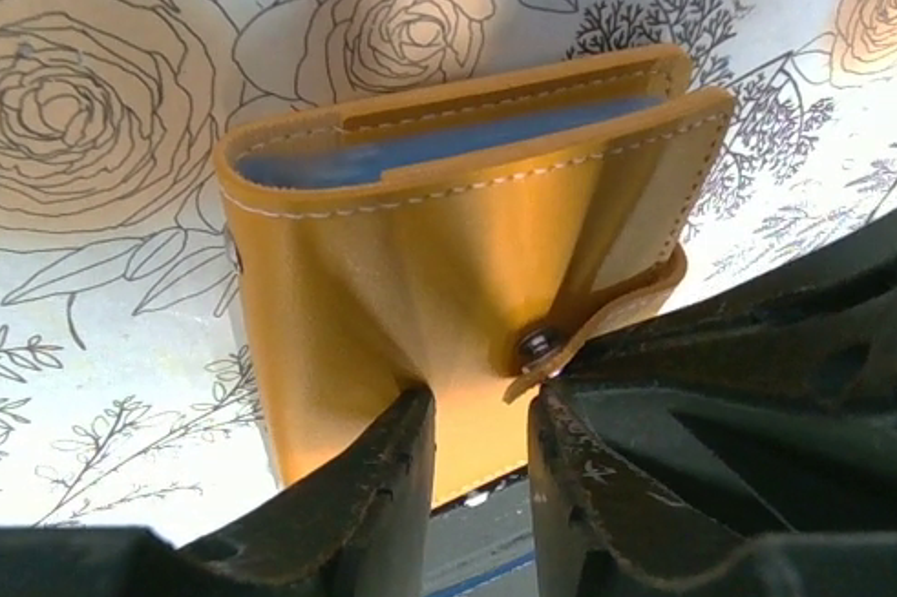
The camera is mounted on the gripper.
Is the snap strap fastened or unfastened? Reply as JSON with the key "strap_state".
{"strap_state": "unfastened"}
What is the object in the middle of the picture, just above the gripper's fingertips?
It is a yellow-brown leather wallet or card holder with pale stitching.
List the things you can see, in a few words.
Yellow-brown wallet, floral-patterned surface, black gripper fingers
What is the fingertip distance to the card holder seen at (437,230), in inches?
It measures 2.0 in.
